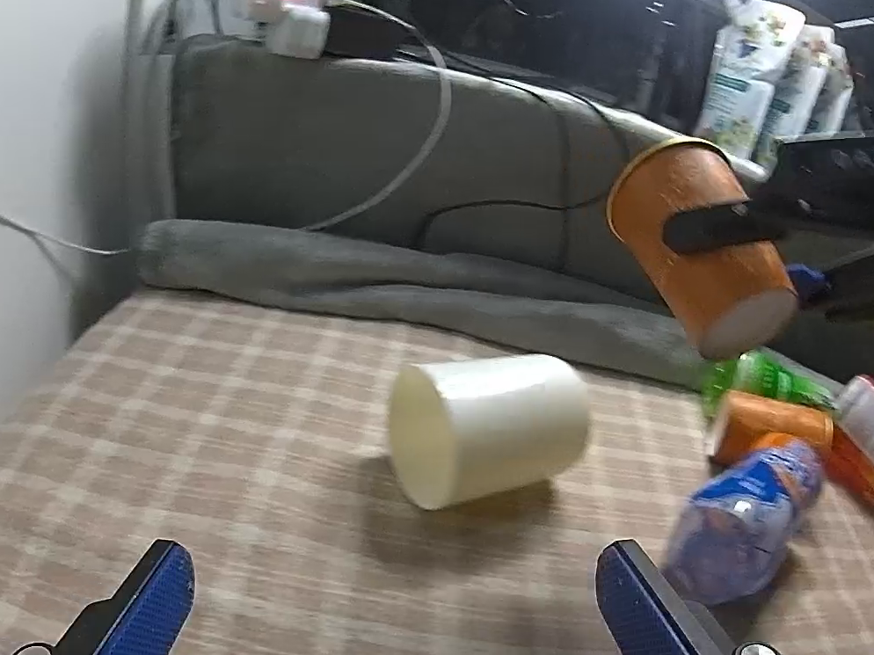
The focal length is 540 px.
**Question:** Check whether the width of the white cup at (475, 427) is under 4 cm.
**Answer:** no

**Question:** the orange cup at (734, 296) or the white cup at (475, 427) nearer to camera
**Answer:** The orange cup is the nearer one.

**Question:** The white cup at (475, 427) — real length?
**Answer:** 10.8 cm.

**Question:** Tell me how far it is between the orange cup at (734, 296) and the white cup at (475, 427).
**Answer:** That's roughly 12.7 cm.

